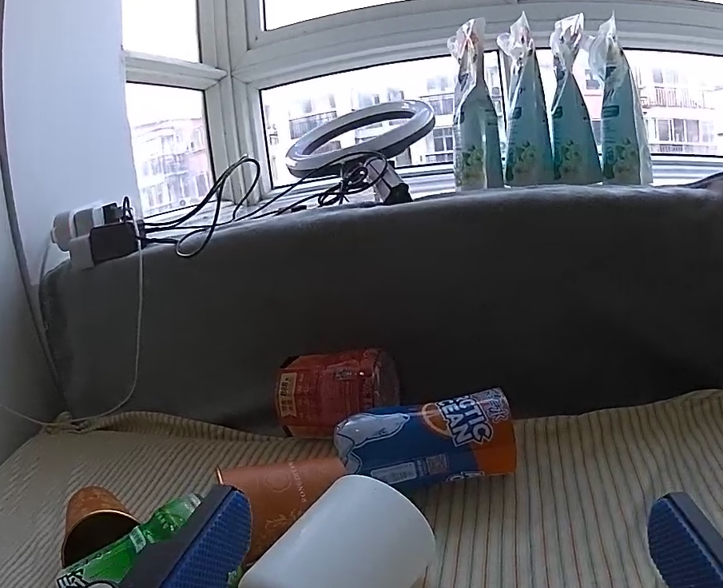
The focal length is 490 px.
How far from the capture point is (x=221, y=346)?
50.7 centimetres

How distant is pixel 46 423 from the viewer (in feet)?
1.886

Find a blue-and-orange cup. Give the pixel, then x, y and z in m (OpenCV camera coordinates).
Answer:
[430,445], at (0.045, 0.102, 0.322)

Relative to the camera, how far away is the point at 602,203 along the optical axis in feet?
1.302

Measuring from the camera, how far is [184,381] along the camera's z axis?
20.92 inches

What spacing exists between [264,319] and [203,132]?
0.932 metres

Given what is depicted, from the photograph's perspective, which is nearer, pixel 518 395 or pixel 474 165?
pixel 518 395

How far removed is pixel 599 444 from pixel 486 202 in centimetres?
23.0

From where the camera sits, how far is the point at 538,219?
41.3 centimetres

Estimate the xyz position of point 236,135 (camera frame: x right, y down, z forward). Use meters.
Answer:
(-0.346, -0.428, 1.257)

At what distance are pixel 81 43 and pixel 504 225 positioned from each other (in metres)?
0.791

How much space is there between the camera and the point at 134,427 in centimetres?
54.5

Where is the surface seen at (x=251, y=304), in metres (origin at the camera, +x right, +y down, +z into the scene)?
(-0.111, 0.009, 0.488)

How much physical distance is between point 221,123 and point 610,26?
3.320ft

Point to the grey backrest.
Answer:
(442, 296)

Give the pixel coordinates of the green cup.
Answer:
[155, 534]

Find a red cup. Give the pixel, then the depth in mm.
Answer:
[334, 389], 415 mm

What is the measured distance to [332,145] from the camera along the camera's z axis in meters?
0.868

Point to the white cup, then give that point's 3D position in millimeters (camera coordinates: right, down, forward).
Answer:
(338, 582), at (-15, 133, 202)

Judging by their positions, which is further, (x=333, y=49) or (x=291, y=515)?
(x=333, y=49)

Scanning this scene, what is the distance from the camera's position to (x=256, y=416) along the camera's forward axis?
1.679 ft
